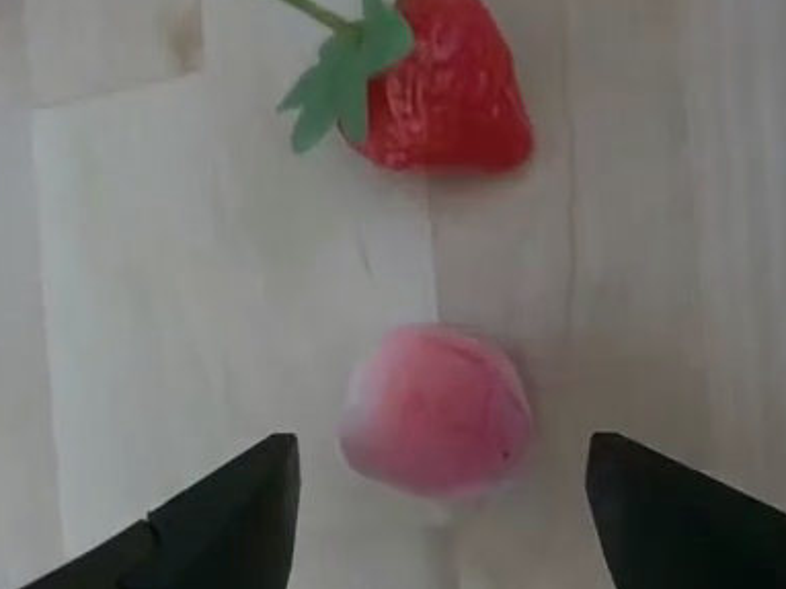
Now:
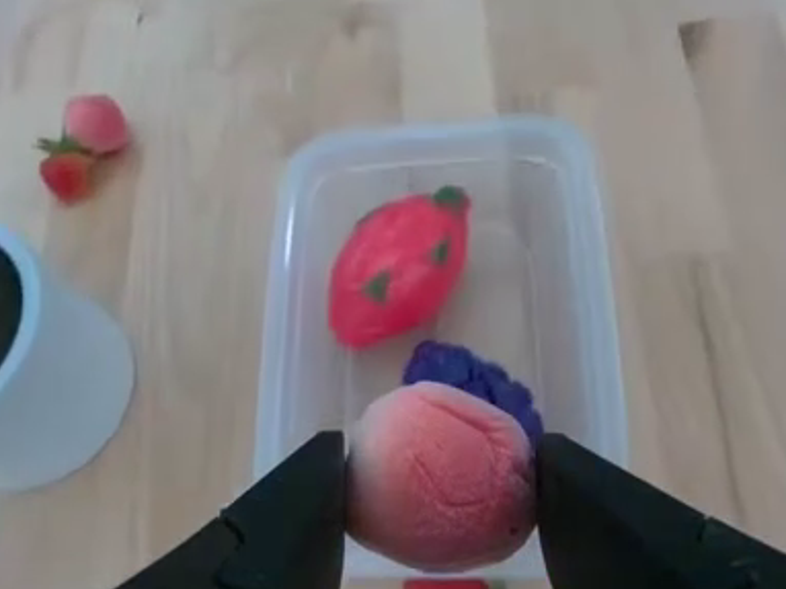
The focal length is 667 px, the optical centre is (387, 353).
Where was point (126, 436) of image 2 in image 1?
out of view
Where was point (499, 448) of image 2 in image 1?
moved
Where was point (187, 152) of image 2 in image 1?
out of view
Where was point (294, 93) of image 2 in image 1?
out of view
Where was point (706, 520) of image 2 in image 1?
on the gripper
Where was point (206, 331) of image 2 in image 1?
out of view
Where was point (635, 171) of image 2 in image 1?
out of view
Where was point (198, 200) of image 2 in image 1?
out of view
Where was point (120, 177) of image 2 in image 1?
out of view
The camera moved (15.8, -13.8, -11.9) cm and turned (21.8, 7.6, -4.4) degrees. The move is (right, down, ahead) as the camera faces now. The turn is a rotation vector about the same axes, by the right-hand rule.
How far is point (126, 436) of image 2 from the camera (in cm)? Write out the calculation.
In image 1: out of view, so can't triangulate
Depth ≈ 29.2 cm
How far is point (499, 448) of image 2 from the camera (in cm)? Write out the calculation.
In image 1: it moved, so can't triangulate
Depth ≈ 10.0 cm
